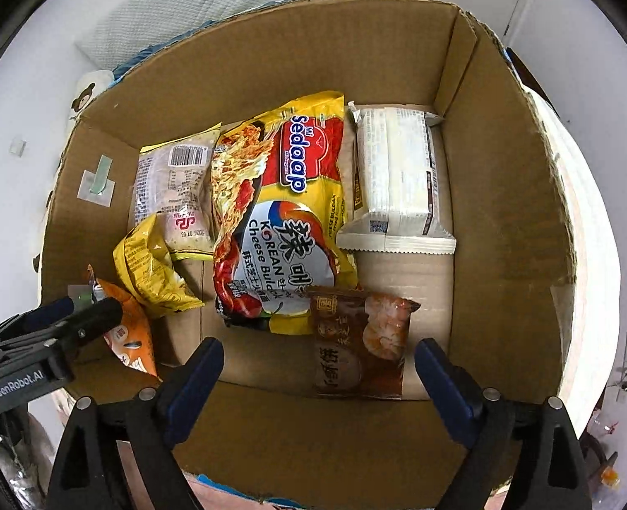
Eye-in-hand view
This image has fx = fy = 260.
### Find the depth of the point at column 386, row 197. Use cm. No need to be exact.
16

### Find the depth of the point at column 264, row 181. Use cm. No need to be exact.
17

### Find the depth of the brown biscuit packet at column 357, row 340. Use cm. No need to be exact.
16

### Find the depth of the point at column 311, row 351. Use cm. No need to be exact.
19

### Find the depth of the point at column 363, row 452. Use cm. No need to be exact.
11

